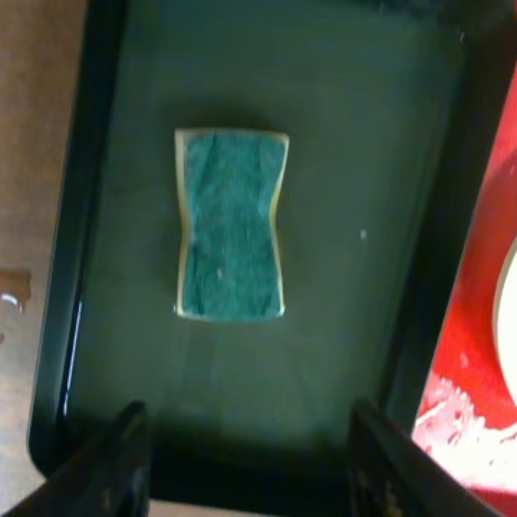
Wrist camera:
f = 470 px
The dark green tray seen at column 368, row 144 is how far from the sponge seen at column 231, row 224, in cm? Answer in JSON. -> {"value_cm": 8.7}
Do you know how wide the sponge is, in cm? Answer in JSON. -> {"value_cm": 4.5}
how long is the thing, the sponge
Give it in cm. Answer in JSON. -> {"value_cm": 9.2}
